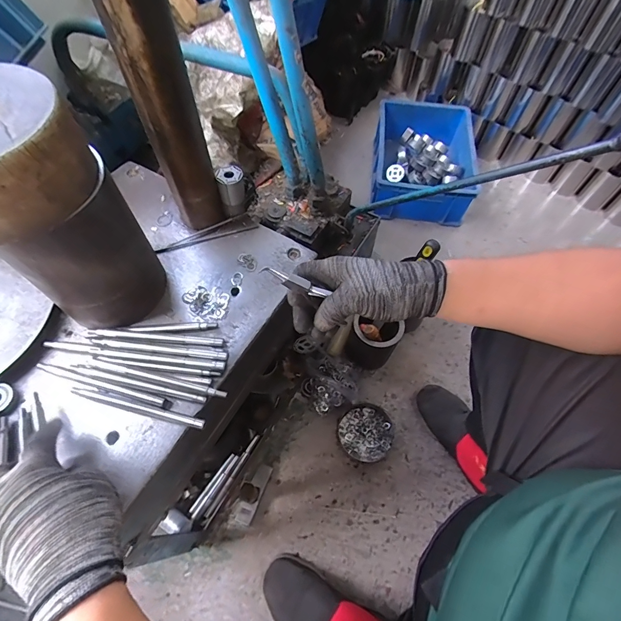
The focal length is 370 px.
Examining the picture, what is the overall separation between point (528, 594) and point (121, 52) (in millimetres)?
585

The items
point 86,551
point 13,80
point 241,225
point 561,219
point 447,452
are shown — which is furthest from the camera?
point 561,219

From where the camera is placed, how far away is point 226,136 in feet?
2.272

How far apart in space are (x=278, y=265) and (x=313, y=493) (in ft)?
1.705

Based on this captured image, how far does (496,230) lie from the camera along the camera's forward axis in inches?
45.25

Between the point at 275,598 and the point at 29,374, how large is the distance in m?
0.563

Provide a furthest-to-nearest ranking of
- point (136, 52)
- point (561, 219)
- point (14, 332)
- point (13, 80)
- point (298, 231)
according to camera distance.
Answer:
point (561, 219)
point (298, 231)
point (14, 332)
point (136, 52)
point (13, 80)

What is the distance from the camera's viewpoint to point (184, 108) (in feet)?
1.364

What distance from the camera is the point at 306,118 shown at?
0.542 m

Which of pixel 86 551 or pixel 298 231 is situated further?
pixel 298 231

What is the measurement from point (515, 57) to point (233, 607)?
1.608m

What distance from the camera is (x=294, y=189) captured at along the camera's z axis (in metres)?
0.683

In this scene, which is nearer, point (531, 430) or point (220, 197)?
point (531, 430)

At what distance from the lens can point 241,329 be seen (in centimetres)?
47.8

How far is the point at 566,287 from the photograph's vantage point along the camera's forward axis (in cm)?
36.6

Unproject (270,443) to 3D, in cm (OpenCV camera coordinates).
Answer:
(-9.0, 29.9, 82.6)

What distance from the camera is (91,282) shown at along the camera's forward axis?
1.294ft

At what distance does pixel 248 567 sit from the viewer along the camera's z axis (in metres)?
0.717

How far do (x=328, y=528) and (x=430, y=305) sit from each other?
590mm

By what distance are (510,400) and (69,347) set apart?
56.5cm

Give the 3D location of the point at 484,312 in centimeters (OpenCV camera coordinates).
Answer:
(18.3, 0.2, 38.7)

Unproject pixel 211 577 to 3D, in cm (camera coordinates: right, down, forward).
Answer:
(-19.0, 51.2, 70.5)

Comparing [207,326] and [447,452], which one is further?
[447,452]
